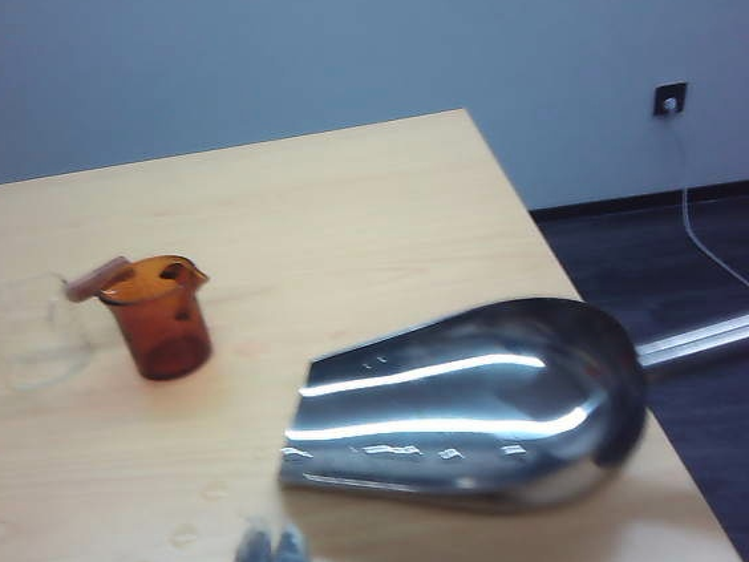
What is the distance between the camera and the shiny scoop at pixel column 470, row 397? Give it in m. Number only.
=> 0.29
